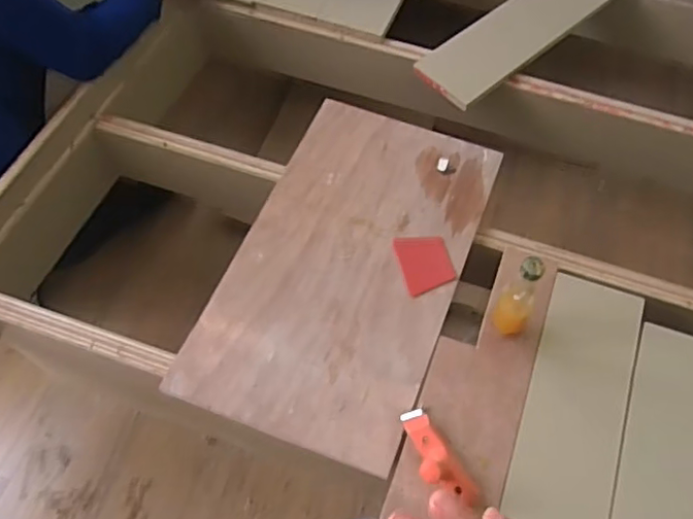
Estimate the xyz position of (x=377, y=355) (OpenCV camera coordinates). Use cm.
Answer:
(5.1, 15.1, 95.5)

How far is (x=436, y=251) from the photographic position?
105.1cm

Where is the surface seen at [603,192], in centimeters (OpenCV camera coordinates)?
(70.0, -18.1, 163.3)

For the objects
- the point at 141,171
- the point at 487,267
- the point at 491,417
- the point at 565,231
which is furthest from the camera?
the point at 565,231

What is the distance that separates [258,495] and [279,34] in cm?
100.4

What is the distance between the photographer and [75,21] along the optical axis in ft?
3.814

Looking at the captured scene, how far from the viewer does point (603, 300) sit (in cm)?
97.6

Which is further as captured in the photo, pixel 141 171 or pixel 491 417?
pixel 141 171

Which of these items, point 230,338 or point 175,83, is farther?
point 175,83

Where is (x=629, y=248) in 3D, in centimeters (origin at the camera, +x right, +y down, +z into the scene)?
(72.4, -2.6, 152.7)

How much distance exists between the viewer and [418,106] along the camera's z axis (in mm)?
1380

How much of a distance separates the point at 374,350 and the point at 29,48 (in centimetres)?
81.2

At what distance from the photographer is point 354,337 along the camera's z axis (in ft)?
3.183

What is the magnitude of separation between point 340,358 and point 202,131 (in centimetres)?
123.2

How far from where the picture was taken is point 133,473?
4.241ft

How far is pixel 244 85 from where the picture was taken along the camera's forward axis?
1.958 meters

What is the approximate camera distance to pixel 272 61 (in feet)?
4.876

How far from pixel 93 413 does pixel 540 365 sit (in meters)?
0.943

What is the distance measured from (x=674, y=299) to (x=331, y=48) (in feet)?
2.931

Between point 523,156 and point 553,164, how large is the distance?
0.085 metres

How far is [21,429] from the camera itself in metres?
1.336

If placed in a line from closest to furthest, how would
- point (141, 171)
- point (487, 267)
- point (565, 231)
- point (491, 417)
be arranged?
1. point (491, 417)
2. point (487, 267)
3. point (141, 171)
4. point (565, 231)

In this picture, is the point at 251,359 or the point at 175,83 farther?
the point at 175,83
